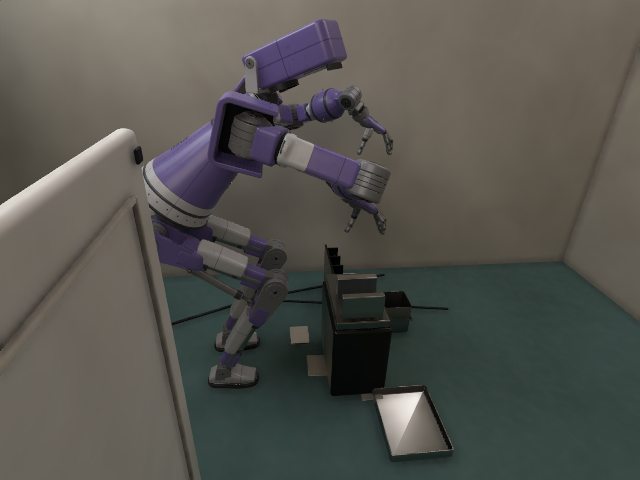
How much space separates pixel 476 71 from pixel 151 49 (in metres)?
1.40

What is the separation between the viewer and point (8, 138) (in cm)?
170.9

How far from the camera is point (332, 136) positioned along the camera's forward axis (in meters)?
1.86

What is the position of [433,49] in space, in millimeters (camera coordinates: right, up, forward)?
(494, 829, 1732)

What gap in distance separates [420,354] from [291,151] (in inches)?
42.60

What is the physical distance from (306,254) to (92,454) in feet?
5.62

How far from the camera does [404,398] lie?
4.703 ft

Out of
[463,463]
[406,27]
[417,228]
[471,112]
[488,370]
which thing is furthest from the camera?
[417,228]

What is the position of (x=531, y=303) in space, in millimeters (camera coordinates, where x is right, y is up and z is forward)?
(1047, -314, 1969)

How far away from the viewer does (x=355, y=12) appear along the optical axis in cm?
163.3

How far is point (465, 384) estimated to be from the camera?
1.50m

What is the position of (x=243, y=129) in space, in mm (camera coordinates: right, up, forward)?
(-181, 261, 939)

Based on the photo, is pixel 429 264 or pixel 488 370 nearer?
pixel 488 370

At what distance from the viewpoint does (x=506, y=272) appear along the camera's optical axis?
2.22 meters

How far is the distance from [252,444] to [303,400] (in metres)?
0.23

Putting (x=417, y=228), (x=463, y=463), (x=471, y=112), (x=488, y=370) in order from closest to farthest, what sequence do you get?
1. (x=463, y=463)
2. (x=488, y=370)
3. (x=471, y=112)
4. (x=417, y=228)

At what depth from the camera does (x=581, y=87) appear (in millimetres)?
1882

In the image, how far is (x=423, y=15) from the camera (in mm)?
1666

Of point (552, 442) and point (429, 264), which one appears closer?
point (552, 442)

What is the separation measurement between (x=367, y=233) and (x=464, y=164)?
0.60 m

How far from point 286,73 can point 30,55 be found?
1.24 meters

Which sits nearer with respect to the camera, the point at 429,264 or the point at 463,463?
the point at 463,463

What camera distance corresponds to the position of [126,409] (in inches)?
21.32
